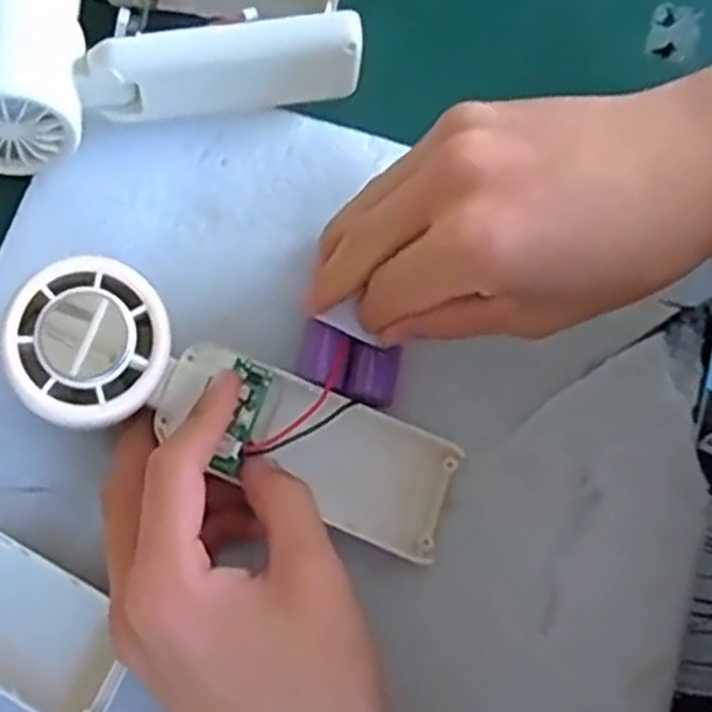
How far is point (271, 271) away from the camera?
0.336m

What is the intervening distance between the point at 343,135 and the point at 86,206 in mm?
111

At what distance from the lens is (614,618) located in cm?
32.8

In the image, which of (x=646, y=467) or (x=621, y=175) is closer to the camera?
(x=621, y=175)

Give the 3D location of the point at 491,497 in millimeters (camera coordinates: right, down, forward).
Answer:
(45, 48, 325)

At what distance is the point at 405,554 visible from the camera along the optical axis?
31.3 centimetres

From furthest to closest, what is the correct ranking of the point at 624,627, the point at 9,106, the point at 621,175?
the point at 624,627 → the point at 9,106 → the point at 621,175

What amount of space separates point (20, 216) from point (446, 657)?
0.742 ft

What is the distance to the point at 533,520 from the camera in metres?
0.326

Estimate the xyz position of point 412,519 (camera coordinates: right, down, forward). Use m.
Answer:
(0.017, 0.055, 0.316)

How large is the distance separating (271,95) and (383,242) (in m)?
0.104

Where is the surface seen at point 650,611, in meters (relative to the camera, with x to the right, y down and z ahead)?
(0.097, 0.084, 0.331)

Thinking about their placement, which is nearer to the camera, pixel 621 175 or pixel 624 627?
pixel 621 175

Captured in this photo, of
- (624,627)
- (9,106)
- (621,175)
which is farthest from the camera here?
(624,627)

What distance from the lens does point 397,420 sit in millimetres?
320

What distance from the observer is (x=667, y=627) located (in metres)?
0.332

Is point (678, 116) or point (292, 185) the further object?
point (292, 185)

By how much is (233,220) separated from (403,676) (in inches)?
6.83

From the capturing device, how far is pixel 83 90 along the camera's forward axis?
0.314 metres

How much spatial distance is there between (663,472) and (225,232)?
0.182 meters

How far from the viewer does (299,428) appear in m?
0.311

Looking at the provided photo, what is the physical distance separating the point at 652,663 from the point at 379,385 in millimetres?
128

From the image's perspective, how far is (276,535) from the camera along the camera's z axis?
0.276m
